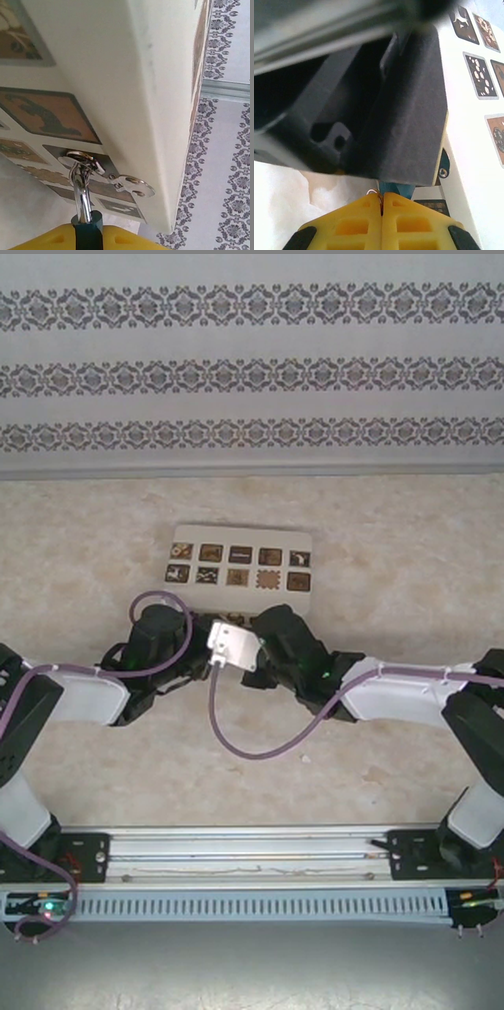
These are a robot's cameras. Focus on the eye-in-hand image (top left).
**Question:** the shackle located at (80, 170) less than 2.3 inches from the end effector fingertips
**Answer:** yep

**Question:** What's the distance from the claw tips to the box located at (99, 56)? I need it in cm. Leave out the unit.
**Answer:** 6.7

